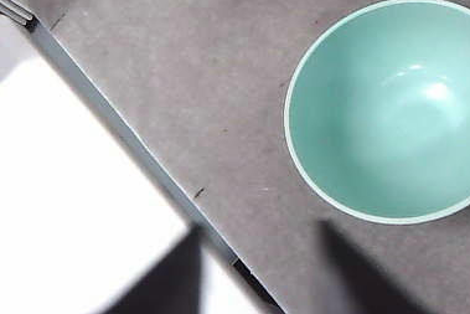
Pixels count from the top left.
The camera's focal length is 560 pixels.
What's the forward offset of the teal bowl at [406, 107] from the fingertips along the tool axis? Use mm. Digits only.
205
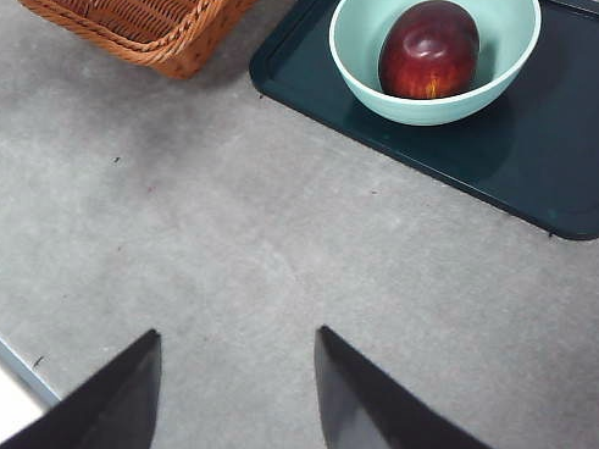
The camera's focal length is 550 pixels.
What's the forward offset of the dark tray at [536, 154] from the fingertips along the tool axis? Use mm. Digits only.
222
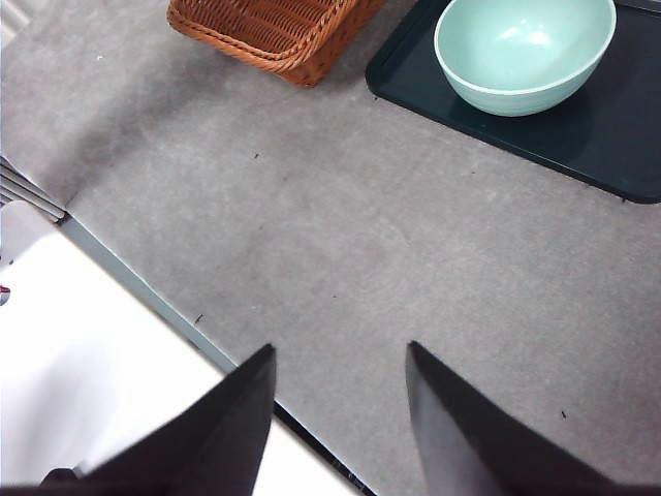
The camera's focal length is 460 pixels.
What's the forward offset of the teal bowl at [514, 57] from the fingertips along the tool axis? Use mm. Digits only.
311
